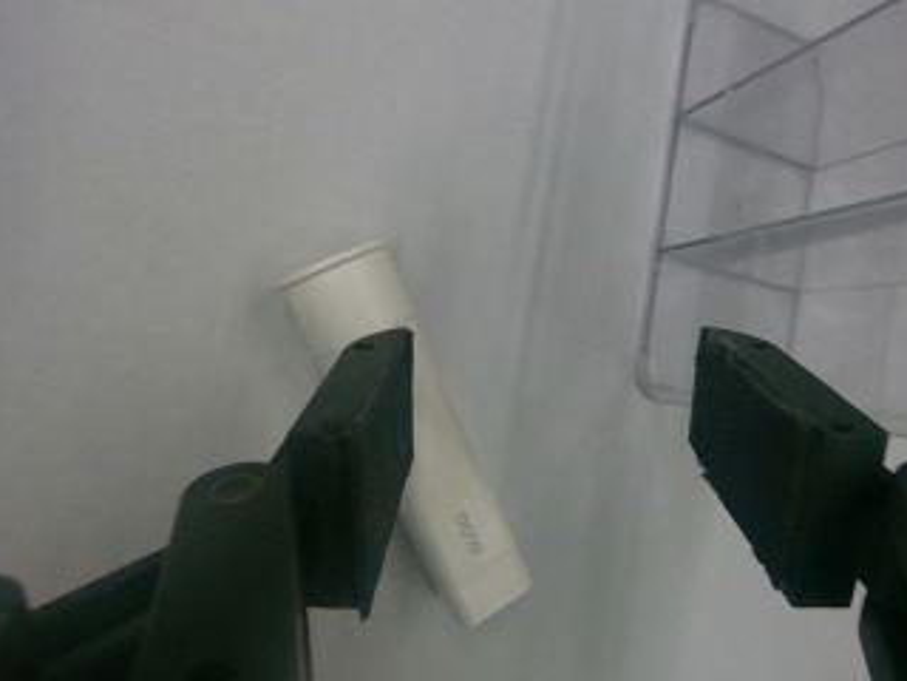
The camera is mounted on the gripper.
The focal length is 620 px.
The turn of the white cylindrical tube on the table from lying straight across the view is 65 deg.
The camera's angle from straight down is 17 deg.
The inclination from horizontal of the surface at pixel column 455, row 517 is 4 deg.
